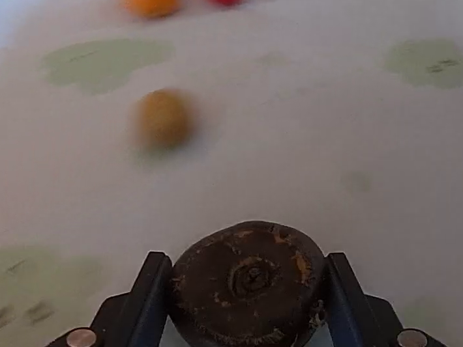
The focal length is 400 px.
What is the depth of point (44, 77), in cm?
18.5
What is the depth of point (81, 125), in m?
0.17
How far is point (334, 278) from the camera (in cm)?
10.3
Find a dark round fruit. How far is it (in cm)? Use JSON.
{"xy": [246, 303], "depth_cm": 9.8}
